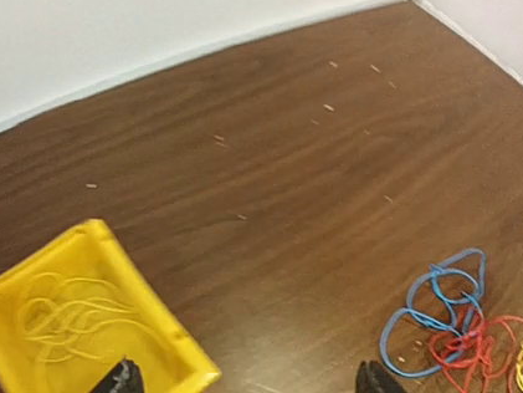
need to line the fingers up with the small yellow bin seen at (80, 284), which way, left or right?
left
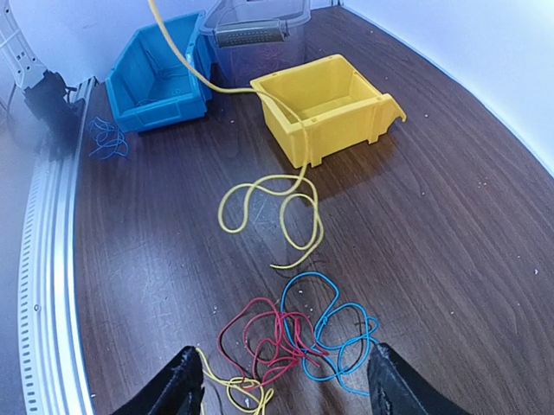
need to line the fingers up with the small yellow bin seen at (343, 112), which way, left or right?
right
